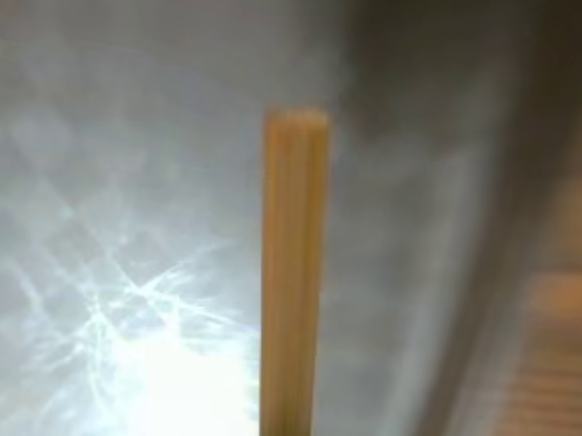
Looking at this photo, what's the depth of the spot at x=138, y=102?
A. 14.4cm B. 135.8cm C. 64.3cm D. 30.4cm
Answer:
A.
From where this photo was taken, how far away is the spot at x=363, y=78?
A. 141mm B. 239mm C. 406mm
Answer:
A.
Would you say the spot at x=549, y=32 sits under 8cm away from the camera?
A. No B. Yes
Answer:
A.
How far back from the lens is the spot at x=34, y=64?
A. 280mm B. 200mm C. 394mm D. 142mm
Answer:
D.
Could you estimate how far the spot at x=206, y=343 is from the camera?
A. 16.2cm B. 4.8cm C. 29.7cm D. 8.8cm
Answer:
A.
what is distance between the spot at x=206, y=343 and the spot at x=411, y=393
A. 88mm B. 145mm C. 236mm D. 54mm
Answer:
D.
